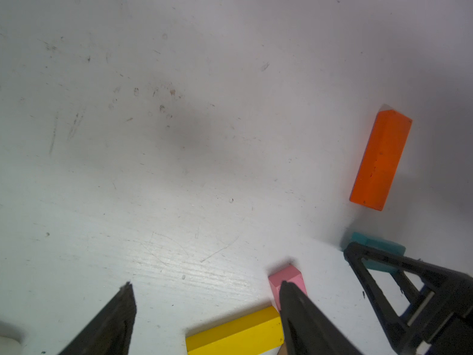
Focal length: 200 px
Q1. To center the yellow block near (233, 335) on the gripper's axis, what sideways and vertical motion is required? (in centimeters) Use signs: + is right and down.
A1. (2.0, 11.5)

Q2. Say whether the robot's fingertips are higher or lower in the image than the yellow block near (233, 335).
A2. higher

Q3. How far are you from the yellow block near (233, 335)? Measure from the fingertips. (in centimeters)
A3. 12.4

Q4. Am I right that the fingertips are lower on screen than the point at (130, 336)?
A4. no

